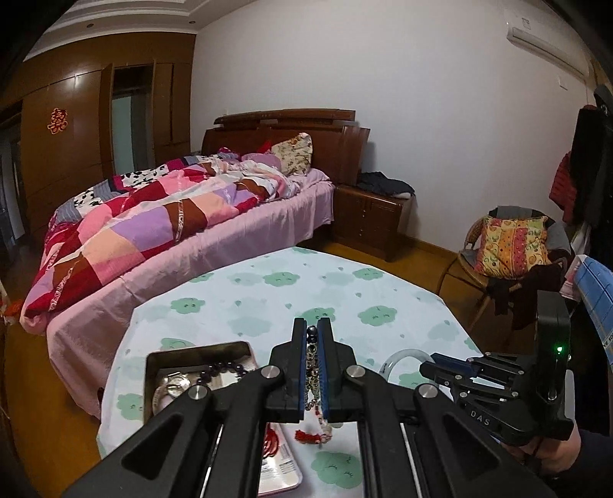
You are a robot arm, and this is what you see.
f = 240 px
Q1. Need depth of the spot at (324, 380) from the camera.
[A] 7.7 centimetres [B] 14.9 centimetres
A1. [A] 7.7 centimetres

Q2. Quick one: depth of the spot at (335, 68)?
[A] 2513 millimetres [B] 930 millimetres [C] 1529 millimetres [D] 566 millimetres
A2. [C] 1529 millimetres

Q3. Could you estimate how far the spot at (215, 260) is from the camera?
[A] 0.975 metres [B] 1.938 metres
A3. [A] 0.975 metres

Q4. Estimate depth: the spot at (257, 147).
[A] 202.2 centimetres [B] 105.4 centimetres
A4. [A] 202.2 centimetres

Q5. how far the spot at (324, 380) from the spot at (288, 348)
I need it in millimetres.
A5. 23 millimetres

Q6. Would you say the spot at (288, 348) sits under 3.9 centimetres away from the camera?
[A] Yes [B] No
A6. [B] No

